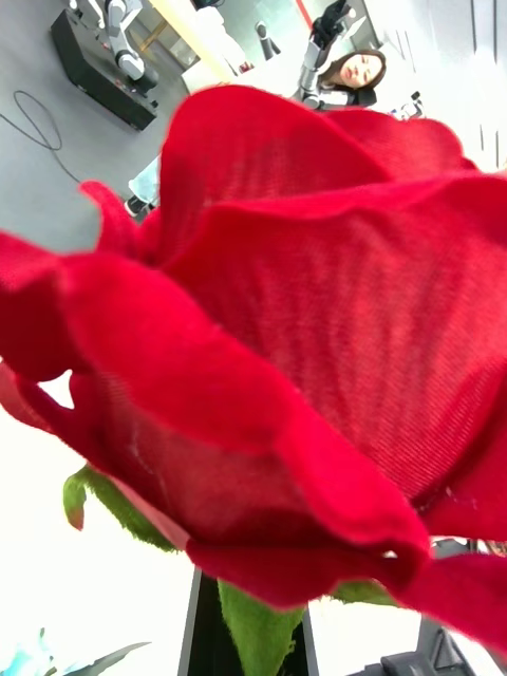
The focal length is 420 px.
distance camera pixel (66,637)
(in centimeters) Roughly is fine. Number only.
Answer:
35
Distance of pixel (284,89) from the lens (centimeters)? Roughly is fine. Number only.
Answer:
208
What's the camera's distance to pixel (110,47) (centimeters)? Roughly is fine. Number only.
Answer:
312
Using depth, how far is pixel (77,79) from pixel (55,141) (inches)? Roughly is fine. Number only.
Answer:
32
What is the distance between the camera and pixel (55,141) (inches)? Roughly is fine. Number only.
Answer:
87
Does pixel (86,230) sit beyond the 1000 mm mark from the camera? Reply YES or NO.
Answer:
YES.
